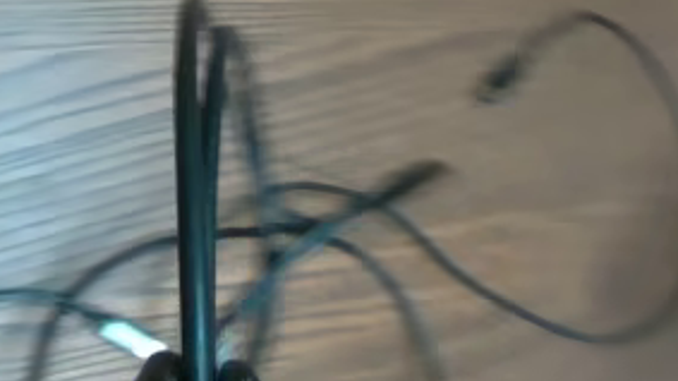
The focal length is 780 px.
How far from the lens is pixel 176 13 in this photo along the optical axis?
401mm

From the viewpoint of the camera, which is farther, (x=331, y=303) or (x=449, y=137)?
(x=449, y=137)

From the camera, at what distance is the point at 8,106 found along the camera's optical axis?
34.8 centimetres

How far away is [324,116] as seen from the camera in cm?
44.9

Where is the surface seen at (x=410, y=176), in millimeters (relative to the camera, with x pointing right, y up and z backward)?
(41, 10, -481)

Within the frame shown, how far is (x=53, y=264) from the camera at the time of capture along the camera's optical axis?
0.357 meters

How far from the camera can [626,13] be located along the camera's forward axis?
60.8cm

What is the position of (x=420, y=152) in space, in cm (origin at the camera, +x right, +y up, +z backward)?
(4.7, 2.4, -48.8)

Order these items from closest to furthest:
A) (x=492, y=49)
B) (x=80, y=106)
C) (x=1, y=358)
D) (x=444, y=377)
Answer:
(x=1, y=358)
(x=80, y=106)
(x=444, y=377)
(x=492, y=49)

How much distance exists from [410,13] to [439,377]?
22.0cm

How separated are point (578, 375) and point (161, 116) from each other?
32.9 centimetres

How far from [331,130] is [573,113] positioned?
201mm

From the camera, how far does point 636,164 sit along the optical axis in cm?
59.7

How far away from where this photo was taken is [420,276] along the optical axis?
48.1 centimetres

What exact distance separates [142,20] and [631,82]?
37.9cm

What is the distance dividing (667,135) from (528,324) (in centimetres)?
20.0

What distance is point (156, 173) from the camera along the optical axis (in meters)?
0.388

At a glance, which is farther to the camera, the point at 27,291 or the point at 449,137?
the point at 449,137

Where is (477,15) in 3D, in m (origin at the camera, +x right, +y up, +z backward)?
(0.089, 0.116, -0.523)

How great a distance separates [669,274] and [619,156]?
9.4 cm

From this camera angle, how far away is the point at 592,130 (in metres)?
0.576

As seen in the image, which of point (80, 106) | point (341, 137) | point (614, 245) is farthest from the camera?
point (614, 245)
